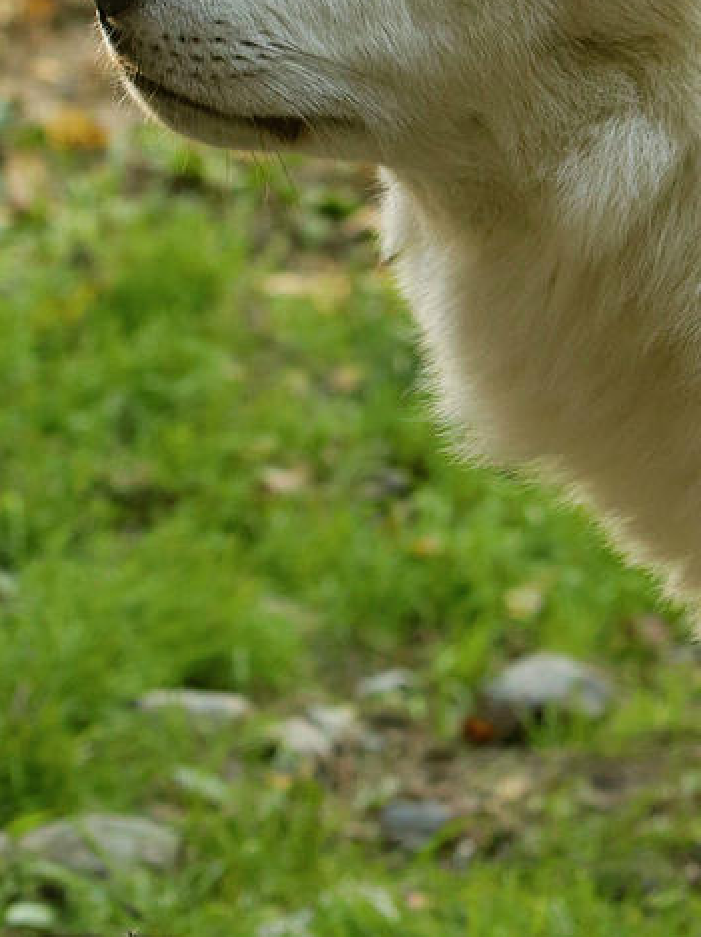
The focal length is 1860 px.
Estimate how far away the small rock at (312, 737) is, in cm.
428.5
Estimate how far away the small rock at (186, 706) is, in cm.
423.4
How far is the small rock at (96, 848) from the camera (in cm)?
368.8
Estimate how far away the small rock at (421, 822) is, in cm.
409.0
